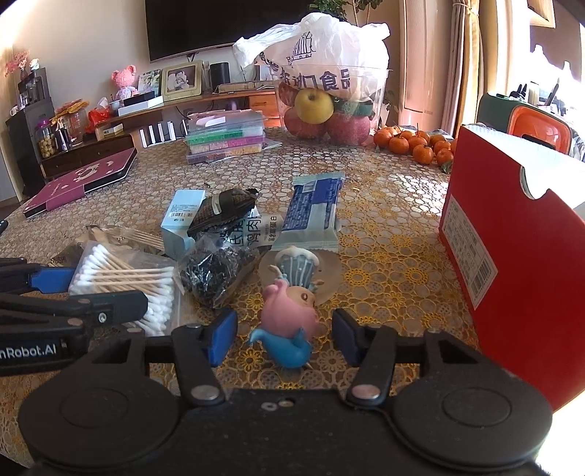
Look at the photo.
pixel [300, 43]–the blue dress located at [289, 352] distance - 16.4 inches
greater camera distance (the red cardboard box located at [512, 234], the swab bag located at [124, 275]) - the swab bag
camera-nearest of the blue dress located at [289, 352] and pixel [300, 43] - the blue dress located at [289, 352]
